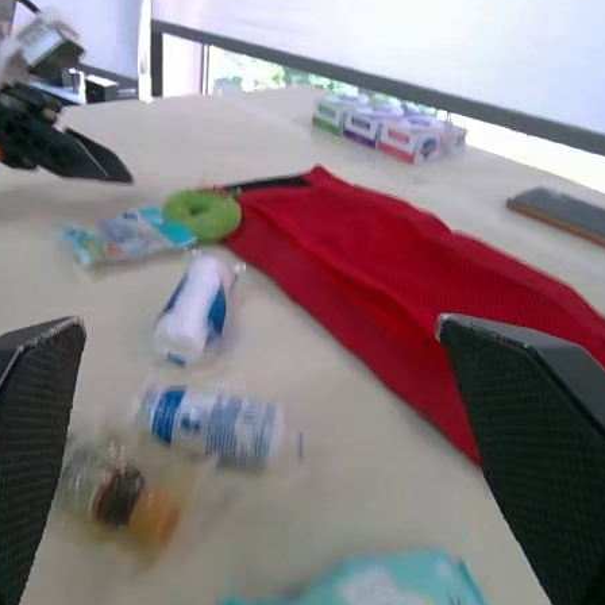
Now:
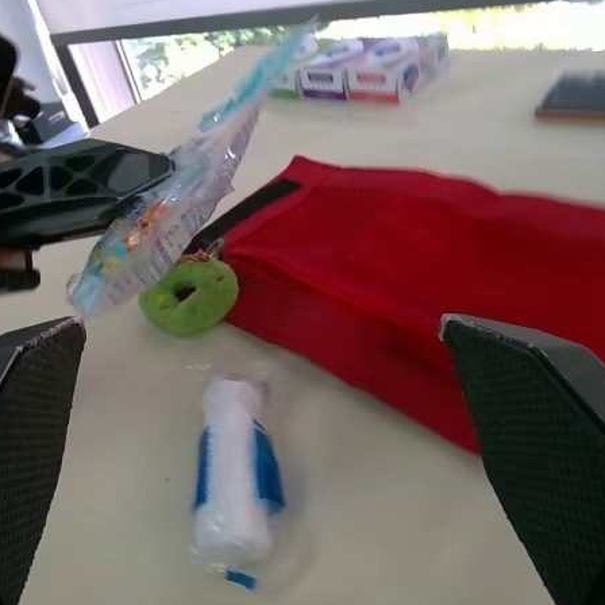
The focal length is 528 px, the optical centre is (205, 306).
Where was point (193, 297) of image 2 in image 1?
[204, 215]
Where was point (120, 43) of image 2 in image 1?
[208, 49]
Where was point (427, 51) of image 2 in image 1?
[448, 134]
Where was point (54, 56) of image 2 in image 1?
[147, 38]
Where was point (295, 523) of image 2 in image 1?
[223, 357]
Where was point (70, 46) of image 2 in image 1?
[165, 35]
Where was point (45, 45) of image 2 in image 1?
[143, 27]
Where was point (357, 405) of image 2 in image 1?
[294, 314]
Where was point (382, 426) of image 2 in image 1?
[307, 328]
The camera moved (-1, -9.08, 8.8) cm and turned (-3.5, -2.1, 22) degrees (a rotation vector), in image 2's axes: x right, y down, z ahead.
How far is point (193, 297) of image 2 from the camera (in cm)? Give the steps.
Match in image 1: (204, 215)
Lens distortion: small
Without the rotation = (204, 215) rotated by (3.5, 2.1, -22) degrees = (182, 186)
Shift in y = 186 - 297 = -111 px
Pixels from centre = 186 - 306 = -120 px
Depth = (focal length · move down - pixels from centre · move ahead) / shift = (528 · (-9.08) - (-120) · 8.8) / (-111) = (-4794.24 - (-1056)) / (-111) = -3738.24 / (-111) = 33.7 cm
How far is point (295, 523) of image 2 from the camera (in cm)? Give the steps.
Match in image 1: (223, 357)
Lens distortion: small
Without the rotation = (223, 357) rotated by (3.5, 2.1, -22) degrees = (254, 311)
Shift in y = 311 - 523 = -212 px
Pixels from centre = 311 - 306 = 5 px
Depth = (focal length · move down - pixels from centre · move ahead) / shift = (528 · (-9.08) - 5 · 8.8) / (-212) = (-4794.24 - 44) / (-212) = -4838.24 / (-212) = 22.8 cm
